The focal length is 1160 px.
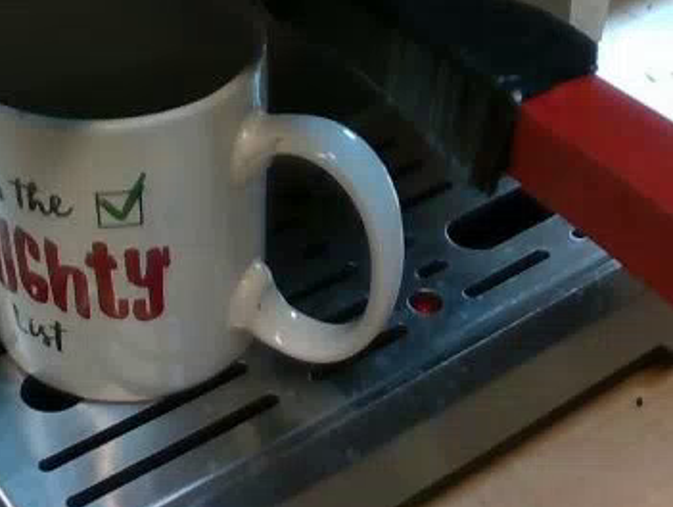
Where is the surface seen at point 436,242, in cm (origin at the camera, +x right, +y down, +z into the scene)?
(3.3, -0.3, 38.4)

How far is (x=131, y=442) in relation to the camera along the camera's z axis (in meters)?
0.314

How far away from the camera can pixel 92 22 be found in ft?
1.034

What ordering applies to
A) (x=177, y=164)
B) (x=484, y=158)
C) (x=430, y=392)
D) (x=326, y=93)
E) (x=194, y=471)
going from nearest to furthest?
(x=484, y=158) < (x=177, y=164) < (x=194, y=471) < (x=430, y=392) < (x=326, y=93)

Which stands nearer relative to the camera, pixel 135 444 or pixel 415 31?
pixel 415 31

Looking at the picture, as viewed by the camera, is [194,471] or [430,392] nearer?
[194,471]

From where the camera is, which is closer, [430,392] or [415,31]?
[415,31]

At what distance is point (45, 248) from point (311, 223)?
11.8cm

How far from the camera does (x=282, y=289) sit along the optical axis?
0.365m

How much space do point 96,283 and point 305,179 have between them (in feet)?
0.417

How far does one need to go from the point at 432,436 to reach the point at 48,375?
0.112 m

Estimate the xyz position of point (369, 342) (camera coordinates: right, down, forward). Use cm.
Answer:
(1.0, 2.7, 34.8)

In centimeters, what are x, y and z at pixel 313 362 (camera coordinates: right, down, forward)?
(-0.6, 3.0, 32.5)

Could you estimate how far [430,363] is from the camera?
343mm

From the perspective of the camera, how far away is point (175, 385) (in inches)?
12.81

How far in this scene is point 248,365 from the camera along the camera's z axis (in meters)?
0.338

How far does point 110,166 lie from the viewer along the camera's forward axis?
0.897 ft

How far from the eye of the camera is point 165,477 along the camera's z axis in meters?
0.305

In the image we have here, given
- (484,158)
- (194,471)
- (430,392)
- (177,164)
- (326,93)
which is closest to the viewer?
(484,158)

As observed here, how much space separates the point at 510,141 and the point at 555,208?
0.014 m

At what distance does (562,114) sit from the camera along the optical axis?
0.195 m

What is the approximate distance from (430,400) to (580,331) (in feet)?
0.197

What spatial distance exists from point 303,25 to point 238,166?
61 millimetres
